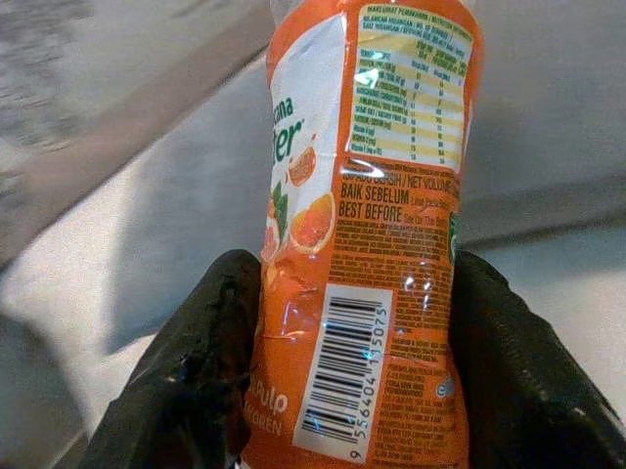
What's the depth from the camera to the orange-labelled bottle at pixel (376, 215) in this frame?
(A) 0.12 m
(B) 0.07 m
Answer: (B)
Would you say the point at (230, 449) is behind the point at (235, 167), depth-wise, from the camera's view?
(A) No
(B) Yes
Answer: (A)
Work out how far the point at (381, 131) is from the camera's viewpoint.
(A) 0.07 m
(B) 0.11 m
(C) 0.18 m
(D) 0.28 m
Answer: (A)
